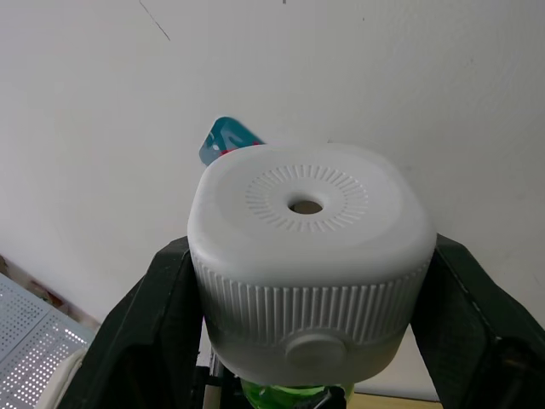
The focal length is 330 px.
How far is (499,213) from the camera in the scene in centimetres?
30.2

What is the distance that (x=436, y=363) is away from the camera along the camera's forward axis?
74 mm

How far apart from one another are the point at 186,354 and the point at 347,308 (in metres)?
0.04

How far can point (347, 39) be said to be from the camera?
0.829 ft

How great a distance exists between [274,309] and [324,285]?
0.038 ft

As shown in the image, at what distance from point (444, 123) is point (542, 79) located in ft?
0.22

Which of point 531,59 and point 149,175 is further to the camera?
point 149,175

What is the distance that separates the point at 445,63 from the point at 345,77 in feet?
0.24

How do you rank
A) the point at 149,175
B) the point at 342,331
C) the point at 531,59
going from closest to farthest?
the point at 342,331 < the point at 531,59 < the point at 149,175

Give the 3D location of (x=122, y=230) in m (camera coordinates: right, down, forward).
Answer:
(-0.231, 0.041, 0.510)

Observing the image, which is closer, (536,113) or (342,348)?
(342,348)

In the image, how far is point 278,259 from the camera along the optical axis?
2.49 inches

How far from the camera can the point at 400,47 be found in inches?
9.59

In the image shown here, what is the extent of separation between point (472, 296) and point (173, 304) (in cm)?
5.8

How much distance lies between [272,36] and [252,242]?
0.805 feet

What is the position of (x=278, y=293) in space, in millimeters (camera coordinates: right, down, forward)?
(1, 17, 64)

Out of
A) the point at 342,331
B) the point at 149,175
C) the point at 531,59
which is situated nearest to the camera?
the point at 342,331

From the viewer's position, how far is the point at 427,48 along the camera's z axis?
0.24 meters

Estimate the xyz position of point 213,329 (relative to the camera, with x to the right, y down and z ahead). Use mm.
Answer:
(-14, 29, 78)

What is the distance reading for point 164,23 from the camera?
278 mm

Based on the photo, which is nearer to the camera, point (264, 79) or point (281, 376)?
point (281, 376)

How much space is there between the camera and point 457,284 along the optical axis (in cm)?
6.7

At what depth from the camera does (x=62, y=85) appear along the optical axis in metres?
0.36
